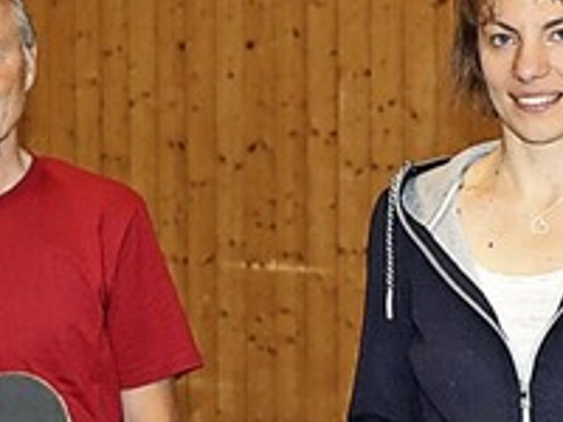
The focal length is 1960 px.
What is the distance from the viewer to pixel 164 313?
8.60 feet

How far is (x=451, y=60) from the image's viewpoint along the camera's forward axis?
2242 mm

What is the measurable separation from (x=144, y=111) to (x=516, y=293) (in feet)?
19.4

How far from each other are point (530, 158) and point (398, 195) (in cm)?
16

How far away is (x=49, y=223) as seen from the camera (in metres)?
2.56

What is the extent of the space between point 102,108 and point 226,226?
30.8 inches

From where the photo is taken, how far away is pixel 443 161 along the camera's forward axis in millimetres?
2301

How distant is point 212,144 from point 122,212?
5.19 metres

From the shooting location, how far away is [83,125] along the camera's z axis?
8163 millimetres

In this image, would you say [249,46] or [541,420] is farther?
[249,46]

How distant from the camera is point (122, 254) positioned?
8.52 ft

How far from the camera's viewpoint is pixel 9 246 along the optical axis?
2.53 m

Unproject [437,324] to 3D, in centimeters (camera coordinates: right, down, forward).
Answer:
(17, 12, 213)

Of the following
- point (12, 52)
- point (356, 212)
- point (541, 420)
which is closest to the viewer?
point (541, 420)

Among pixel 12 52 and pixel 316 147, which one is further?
pixel 316 147

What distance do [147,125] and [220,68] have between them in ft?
1.41

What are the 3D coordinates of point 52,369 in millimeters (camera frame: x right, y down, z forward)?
(-297, 206, 2528)

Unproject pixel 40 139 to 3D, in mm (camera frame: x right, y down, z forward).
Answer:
(-1019, -304, 8289)

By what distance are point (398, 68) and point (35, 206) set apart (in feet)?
15.6

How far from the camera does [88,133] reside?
815cm

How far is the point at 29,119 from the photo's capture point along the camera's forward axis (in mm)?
8377

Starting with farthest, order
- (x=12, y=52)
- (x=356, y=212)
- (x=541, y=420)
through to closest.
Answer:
(x=356, y=212)
(x=12, y=52)
(x=541, y=420)
